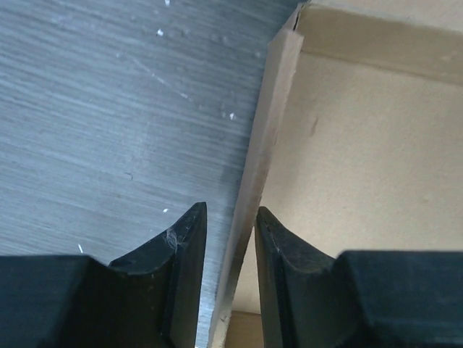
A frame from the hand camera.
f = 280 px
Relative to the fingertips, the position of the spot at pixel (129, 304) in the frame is lower.
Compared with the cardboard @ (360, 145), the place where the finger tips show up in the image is lower.
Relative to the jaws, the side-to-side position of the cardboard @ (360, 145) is 7.6 centimeters to the right.
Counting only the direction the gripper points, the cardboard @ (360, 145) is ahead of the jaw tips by 3.4 centimeters.
